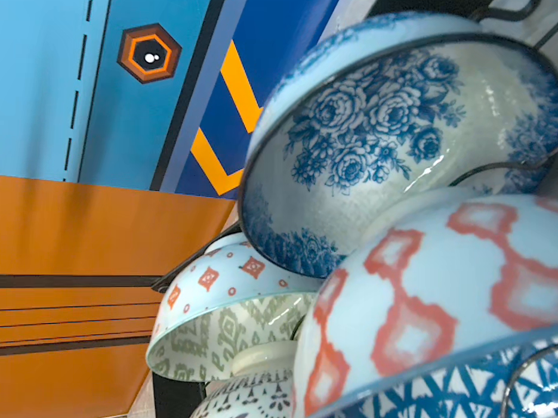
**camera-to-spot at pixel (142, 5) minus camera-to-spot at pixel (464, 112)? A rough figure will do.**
11 centimeters.

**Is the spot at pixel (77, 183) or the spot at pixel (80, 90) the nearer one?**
The spot at pixel (80, 90).

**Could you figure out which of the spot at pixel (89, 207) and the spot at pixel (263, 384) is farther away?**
The spot at pixel (89, 207).

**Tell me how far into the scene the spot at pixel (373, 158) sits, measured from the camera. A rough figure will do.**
20 centimeters.

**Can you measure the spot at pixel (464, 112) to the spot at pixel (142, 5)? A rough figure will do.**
23 centimeters.

